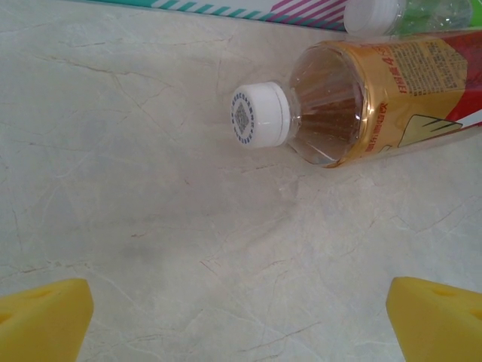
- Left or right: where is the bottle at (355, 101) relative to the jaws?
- Going by the photo, right.
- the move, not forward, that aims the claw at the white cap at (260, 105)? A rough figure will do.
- Just 9 millimetres right and 46 millimetres up.
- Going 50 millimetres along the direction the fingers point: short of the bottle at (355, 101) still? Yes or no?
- Yes.
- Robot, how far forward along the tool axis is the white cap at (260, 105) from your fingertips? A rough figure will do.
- 61 millimetres forward.
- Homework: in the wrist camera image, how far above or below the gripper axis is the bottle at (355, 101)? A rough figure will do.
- 47 millimetres up.
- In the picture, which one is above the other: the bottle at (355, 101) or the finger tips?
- The bottle at (355, 101) appears above the finger tips in the picture.
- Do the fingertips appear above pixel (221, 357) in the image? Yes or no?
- Yes.
